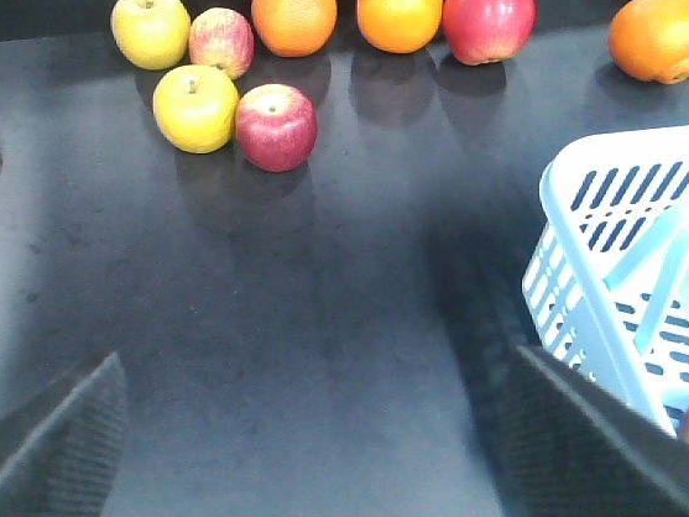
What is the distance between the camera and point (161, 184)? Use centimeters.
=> About 57 centimeters.
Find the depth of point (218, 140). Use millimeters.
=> About 570 millimeters.
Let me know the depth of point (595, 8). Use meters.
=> About 0.75 meters.
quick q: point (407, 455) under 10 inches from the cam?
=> Nope.
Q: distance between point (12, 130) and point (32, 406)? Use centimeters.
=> About 60 centimeters.
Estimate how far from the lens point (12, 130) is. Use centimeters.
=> About 60 centimeters.
